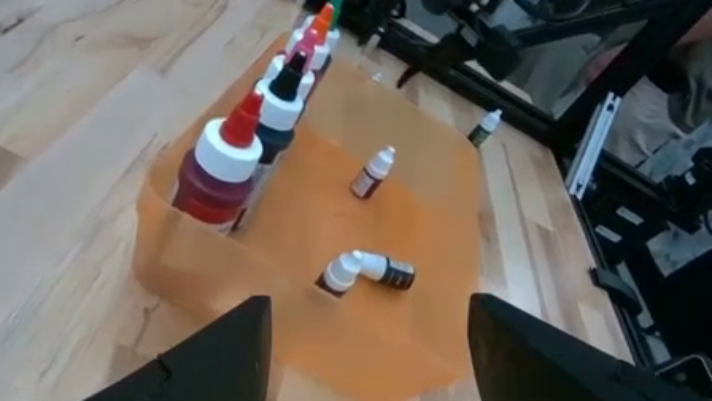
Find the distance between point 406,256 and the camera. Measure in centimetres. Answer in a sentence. Point 406,256 sits 40.3 centimetres from the camera.
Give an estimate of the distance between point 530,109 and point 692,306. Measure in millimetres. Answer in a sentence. The segment joining point 530,109 and point 692,306 has a length of 2023 millimetres.
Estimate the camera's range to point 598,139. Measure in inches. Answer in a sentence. Point 598,139 lies at roughly 28.4 inches from the camera.
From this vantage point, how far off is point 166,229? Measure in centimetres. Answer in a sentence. Looking through the camera, point 166,229 is about 22.9 centimetres away.
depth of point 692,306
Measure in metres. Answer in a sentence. Point 692,306 appears at a camera distance of 2.291 metres.
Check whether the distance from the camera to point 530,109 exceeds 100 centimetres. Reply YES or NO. NO
